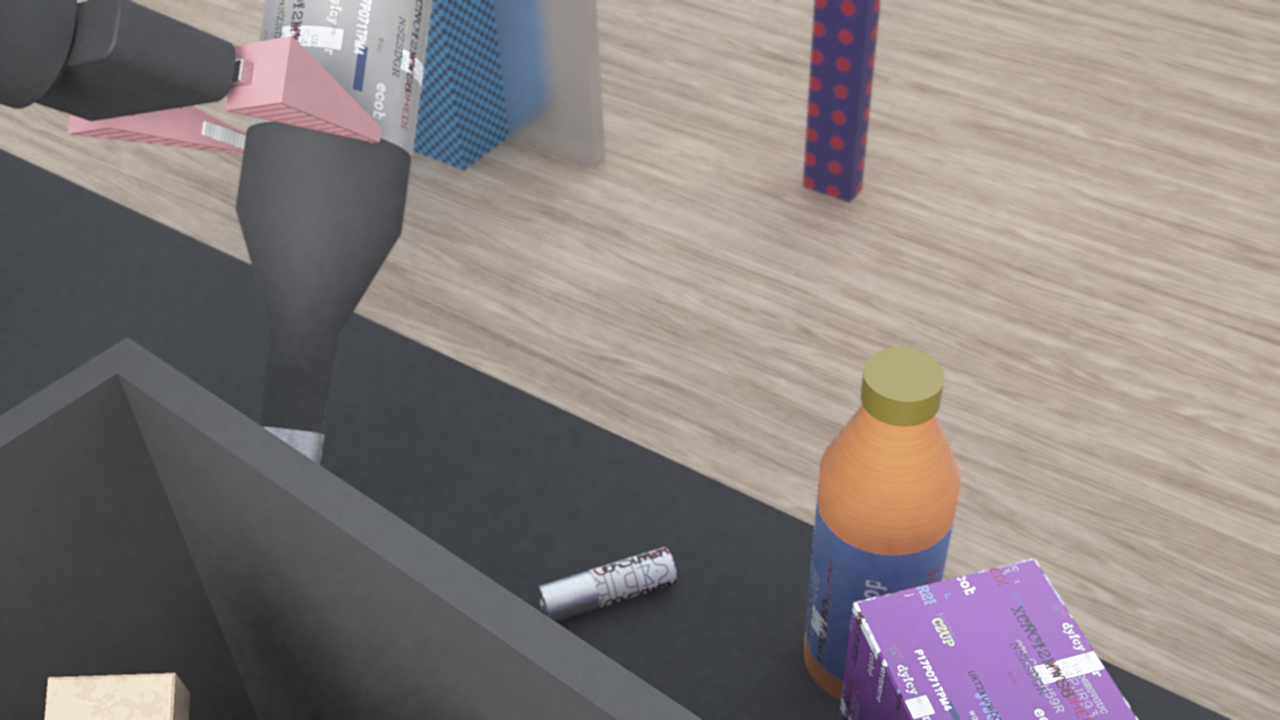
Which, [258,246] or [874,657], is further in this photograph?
[258,246]

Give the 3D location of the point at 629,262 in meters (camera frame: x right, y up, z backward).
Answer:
(-0.018, 0.163, -2.177)

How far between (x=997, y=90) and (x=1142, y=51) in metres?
0.348

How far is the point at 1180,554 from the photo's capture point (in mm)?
1681

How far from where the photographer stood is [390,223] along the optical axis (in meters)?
0.594

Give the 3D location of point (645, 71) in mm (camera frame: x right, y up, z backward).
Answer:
(11, 586, -2646)

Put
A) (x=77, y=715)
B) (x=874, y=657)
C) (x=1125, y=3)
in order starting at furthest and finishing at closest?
(x=1125, y=3) → (x=874, y=657) → (x=77, y=715)

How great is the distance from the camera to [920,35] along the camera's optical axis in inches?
107.13

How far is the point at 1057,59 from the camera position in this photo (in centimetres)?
262.9

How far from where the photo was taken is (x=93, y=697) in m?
0.355

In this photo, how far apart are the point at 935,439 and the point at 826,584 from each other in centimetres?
8.8

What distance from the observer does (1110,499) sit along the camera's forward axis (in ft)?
5.757

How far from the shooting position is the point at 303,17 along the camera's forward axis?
0.580 m

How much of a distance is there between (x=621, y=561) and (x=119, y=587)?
0.779ft

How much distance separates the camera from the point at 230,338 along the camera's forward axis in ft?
2.586

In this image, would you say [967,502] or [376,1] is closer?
[376,1]

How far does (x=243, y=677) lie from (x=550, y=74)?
6.135 ft

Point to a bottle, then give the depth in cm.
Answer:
(879, 504), 50.0 cm
